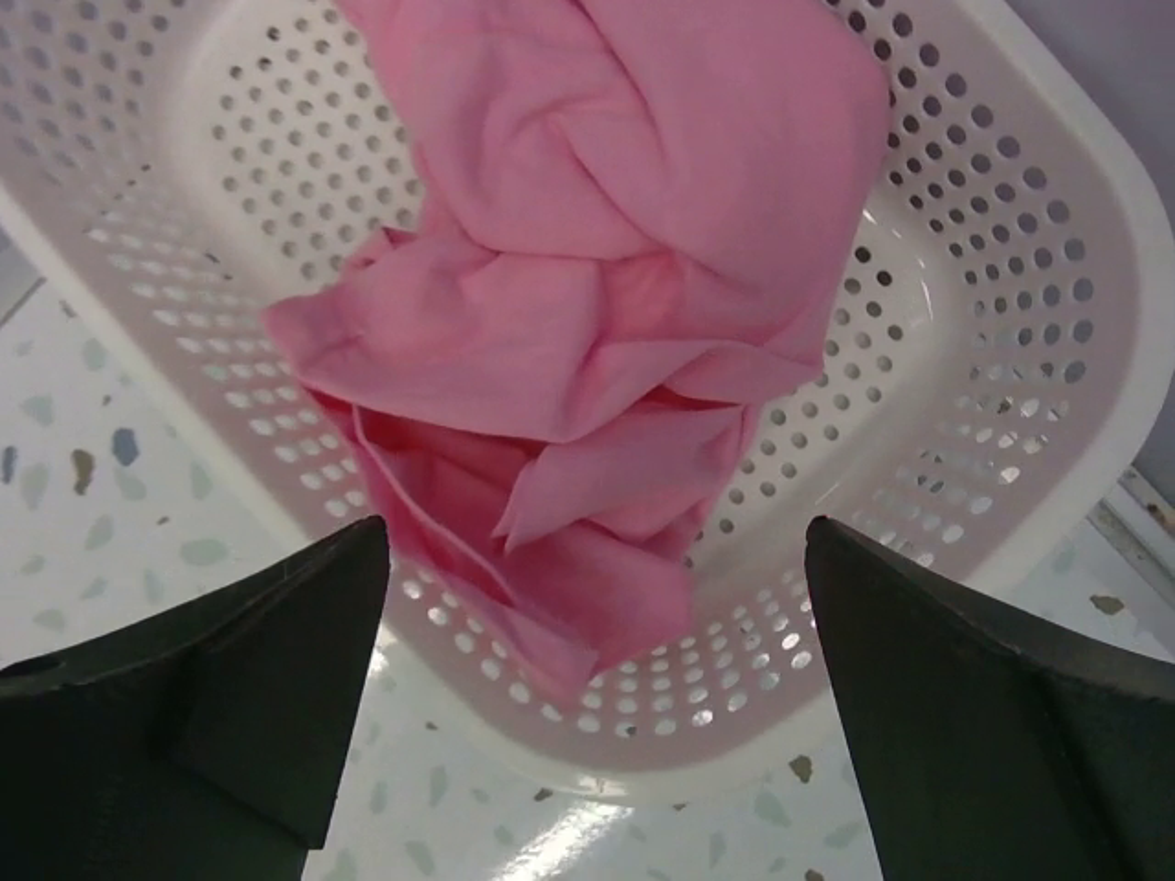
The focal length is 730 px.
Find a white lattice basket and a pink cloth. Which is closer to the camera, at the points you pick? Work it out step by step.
White lattice basket: at (202, 151), depth: about 28.5 cm
Pink cloth: at (548, 368), depth: about 22.7 cm
Compare the depths: 22.7 < 28.5
Closer to the camera: pink cloth
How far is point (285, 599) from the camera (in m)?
0.102
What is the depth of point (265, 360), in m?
0.249
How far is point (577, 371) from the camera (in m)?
0.229
